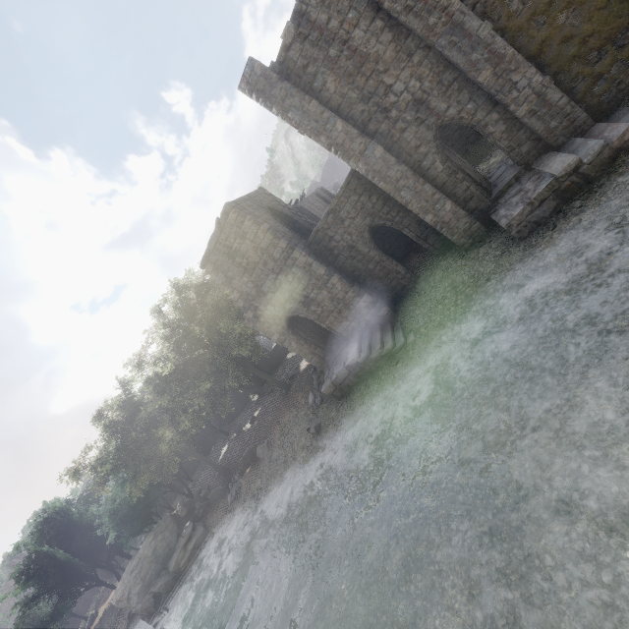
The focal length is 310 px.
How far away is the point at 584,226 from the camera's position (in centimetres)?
1070

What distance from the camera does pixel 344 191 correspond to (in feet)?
52.2

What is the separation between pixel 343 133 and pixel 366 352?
10.2 m

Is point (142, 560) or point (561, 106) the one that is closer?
point (561, 106)

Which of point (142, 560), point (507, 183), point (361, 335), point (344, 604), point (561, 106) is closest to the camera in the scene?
point (344, 604)

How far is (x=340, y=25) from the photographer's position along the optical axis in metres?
12.1

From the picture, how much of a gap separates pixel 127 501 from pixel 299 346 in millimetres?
25146

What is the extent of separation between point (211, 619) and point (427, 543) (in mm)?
17380

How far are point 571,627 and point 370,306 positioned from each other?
13366mm

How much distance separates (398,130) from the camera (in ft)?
44.2

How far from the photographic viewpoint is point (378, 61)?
489 inches

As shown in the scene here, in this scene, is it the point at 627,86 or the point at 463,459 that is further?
the point at 627,86

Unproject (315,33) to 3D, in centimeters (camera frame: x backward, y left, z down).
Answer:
(-1234, -6, -1101)

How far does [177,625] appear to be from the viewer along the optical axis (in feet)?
71.5

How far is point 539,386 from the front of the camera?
9266 millimetres

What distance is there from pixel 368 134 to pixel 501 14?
5709 millimetres

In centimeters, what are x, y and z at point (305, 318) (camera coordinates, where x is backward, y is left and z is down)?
(-2283, 68, 32)

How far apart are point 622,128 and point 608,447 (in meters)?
10.5

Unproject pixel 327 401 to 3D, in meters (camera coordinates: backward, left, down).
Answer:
(-19.39, -0.82, 5.36)

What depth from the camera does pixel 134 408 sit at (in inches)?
1006

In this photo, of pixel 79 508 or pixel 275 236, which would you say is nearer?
pixel 275 236

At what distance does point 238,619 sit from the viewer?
16141 millimetres

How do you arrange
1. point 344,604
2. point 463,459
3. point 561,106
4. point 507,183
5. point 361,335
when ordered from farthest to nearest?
point 361,335 > point 507,183 > point 561,106 > point 344,604 > point 463,459
